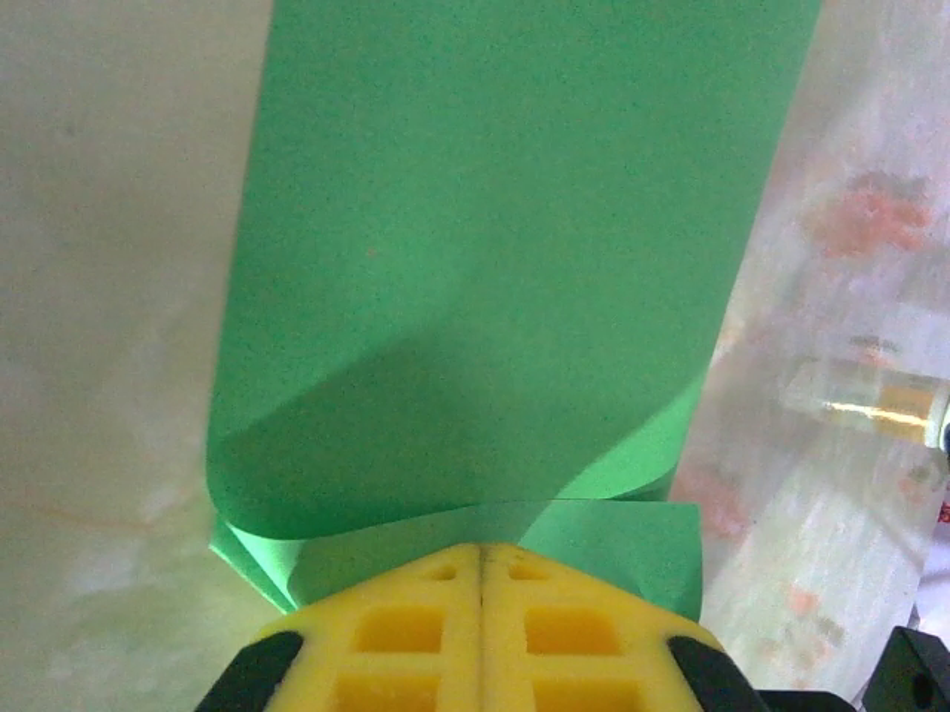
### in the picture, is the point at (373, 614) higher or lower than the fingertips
In the picture, the point at (373, 614) appears lower than the fingertips.

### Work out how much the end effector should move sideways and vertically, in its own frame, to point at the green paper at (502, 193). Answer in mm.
It's 2 mm to the right and 52 mm up.

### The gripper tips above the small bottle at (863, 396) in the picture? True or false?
False.

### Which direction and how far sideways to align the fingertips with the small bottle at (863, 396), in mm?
157 mm to the right.

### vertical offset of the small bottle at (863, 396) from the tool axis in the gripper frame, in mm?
The gripper should go 59 mm down.

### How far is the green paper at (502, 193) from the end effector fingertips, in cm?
Estimated at 5.4 cm.

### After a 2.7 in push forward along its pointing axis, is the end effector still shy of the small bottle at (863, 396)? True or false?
True

